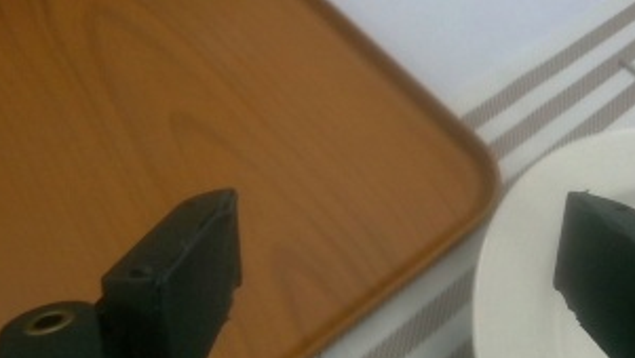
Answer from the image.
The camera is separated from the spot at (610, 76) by 11.0 inches.
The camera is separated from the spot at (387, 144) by 9.8 inches.
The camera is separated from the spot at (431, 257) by 8.0 inches.
